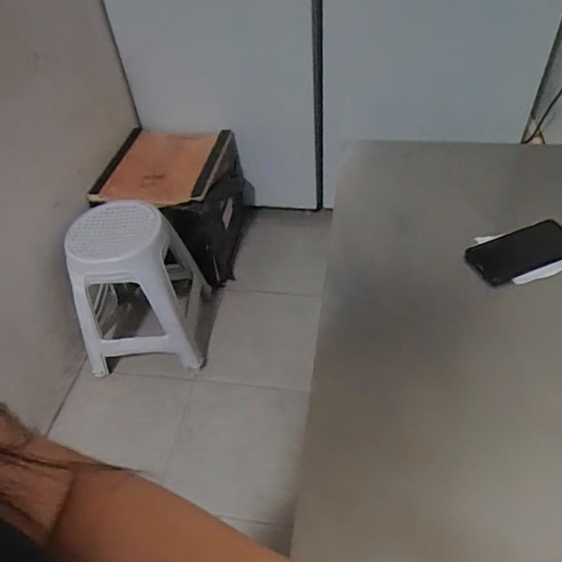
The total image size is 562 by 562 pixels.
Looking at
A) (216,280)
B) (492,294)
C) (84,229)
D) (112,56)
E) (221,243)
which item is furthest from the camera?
(112,56)

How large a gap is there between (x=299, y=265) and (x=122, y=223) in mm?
719

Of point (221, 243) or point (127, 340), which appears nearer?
point (127, 340)

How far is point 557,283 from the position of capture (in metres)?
0.715

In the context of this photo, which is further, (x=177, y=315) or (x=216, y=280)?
(x=216, y=280)

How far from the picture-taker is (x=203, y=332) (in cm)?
172.7

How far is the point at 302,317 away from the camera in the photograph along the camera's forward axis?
5.643 ft

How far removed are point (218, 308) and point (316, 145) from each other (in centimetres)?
67.6

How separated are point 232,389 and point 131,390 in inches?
12.87

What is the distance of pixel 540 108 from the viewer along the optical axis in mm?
1452

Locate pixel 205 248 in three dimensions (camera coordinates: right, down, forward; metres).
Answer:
(-0.267, -0.115, 1.723)

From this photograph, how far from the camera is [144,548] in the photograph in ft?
0.962

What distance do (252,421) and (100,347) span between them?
1.759 ft

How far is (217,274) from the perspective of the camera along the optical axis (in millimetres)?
1837

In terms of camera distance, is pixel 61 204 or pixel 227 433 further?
pixel 61 204

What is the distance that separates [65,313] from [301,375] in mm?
800

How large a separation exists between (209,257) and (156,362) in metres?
0.419

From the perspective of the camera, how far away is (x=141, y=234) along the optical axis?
55.53 inches

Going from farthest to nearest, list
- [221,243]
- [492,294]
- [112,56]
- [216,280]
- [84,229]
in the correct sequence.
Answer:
[112,56] > [216,280] > [221,243] > [84,229] > [492,294]

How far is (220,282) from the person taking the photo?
6.110 feet

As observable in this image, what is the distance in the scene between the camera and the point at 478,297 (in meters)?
0.736

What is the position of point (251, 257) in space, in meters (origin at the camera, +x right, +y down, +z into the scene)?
(-0.118, -0.094, 1.946)

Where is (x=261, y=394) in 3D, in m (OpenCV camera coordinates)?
(-0.062, 0.359, 1.540)
